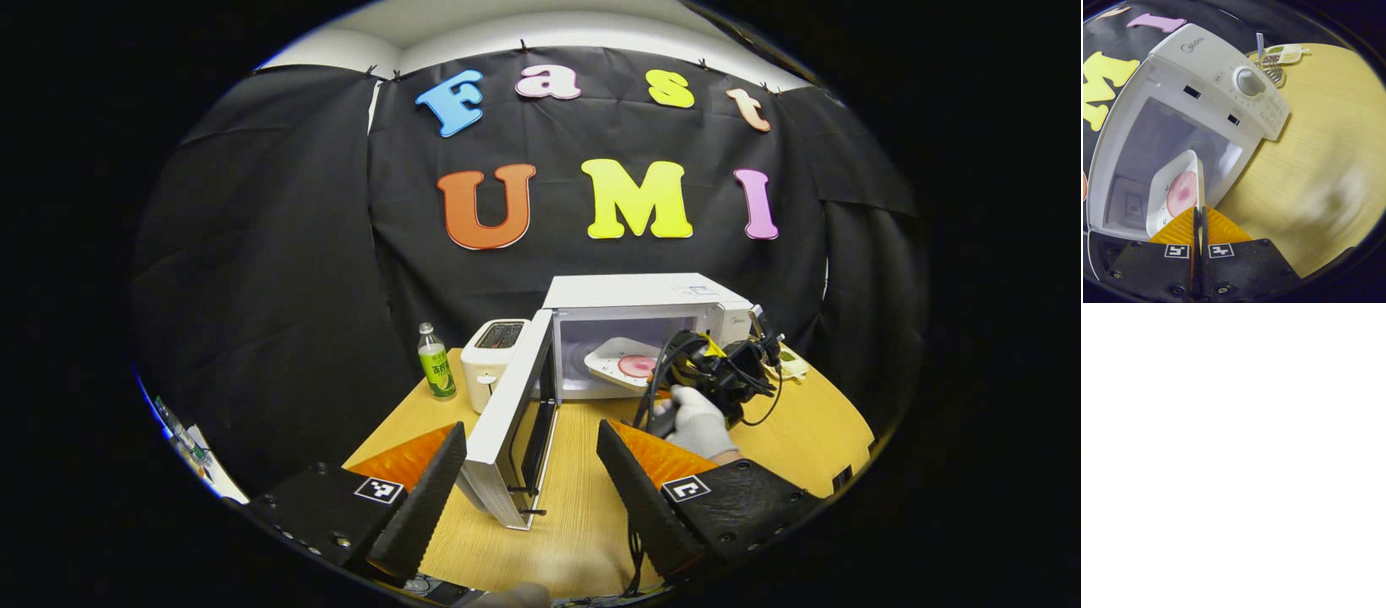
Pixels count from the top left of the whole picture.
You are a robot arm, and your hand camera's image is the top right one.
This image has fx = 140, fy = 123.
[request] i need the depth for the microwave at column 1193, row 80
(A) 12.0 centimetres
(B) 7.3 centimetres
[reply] (A)
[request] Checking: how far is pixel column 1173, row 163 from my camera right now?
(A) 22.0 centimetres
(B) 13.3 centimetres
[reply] (A)
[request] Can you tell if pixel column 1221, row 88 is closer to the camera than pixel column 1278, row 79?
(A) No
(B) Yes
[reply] (B)
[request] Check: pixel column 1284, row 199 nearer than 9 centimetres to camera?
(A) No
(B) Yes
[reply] (A)
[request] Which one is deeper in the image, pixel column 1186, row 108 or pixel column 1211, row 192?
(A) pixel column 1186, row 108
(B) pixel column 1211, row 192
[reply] (B)
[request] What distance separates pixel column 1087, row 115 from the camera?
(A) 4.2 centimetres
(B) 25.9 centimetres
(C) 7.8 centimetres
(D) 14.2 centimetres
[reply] (B)
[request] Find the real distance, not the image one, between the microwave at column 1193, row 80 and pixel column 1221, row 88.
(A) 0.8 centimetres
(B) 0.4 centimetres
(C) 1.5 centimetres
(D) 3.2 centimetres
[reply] (D)
